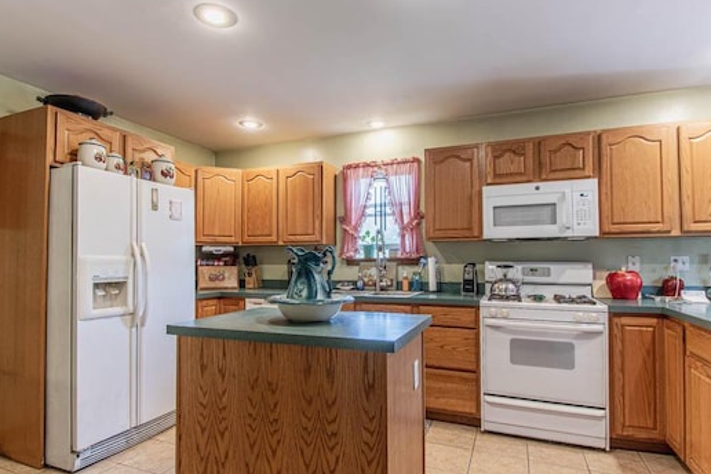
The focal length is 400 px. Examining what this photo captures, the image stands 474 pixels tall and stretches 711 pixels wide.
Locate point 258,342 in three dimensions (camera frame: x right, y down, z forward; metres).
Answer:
(-0.36, 0.40, 1.48)

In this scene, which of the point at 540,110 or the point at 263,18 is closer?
the point at 263,18

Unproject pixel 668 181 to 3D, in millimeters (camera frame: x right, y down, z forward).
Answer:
(2139, -377, 2801)

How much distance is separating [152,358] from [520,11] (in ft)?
10.1

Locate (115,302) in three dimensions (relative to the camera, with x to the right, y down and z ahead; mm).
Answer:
(-1551, 424, 2532)

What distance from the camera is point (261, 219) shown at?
13.2 ft

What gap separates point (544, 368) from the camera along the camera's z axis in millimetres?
2689

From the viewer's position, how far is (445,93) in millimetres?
3097

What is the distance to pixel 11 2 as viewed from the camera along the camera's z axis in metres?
1.98

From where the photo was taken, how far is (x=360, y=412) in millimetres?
1339

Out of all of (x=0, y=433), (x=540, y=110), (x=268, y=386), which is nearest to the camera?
(x=268, y=386)

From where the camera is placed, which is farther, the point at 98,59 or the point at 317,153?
the point at 317,153

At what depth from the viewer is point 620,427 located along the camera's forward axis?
254cm

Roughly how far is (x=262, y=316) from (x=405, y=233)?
6.91 ft

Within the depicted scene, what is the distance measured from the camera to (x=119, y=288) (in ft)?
8.43

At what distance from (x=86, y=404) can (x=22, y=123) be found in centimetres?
177

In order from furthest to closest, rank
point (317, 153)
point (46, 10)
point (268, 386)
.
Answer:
point (317, 153) > point (46, 10) > point (268, 386)

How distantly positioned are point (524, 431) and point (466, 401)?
1.35 ft

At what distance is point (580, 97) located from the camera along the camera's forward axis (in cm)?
319

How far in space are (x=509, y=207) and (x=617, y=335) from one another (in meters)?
1.12

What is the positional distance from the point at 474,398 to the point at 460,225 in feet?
4.37

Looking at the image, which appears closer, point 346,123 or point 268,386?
point 268,386

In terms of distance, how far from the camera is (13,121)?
2.52 meters
